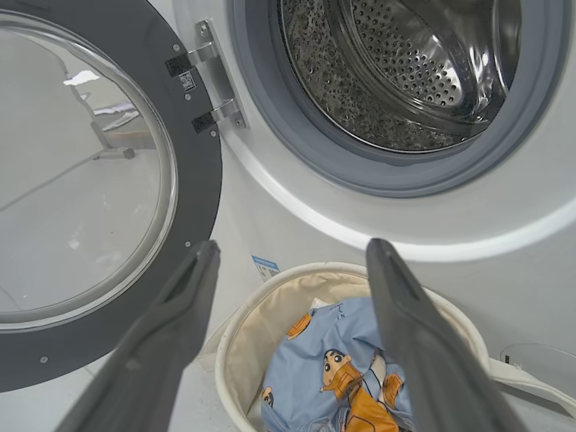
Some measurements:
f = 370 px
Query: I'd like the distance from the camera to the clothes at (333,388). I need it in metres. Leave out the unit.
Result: 0.389
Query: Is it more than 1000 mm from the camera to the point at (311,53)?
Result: No
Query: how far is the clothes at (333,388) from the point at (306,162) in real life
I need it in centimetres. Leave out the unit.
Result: 26.4
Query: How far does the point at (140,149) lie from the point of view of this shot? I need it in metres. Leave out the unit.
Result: 0.408
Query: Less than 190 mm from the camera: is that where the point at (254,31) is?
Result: No
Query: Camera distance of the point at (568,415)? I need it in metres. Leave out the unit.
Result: 0.459
